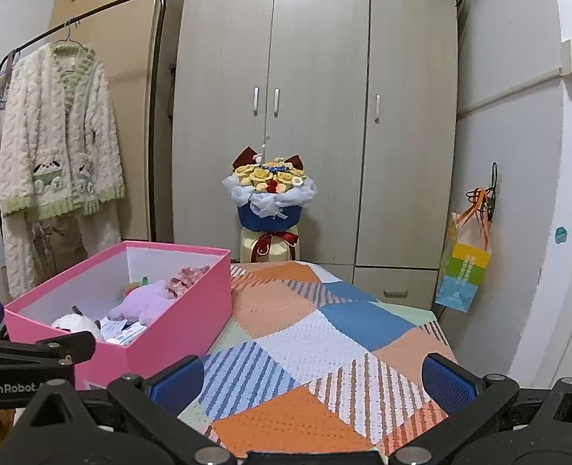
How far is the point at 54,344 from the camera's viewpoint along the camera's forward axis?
0.15m

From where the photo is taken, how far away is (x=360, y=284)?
4.278ft

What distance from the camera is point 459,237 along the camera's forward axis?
0.84 meters

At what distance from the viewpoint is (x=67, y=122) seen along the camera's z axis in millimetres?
1026

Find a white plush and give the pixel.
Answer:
(75,323)

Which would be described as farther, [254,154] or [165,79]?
[165,79]

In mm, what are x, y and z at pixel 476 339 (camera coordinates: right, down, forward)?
(567, 304, 864)

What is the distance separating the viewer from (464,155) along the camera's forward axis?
114.4cm

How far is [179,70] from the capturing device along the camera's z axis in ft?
3.77

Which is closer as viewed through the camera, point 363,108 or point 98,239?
point 363,108

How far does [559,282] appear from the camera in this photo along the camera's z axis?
567mm

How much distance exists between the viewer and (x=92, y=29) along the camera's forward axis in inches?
48.52

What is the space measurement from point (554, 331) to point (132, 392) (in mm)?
858

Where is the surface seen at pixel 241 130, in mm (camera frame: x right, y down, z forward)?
(-164, -372, 1194)

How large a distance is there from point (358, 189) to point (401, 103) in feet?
1.20

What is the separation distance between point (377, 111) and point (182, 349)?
107.1 cm

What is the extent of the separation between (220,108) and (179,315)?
1.00m

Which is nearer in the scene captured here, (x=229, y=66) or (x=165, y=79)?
(x=229, y=66)
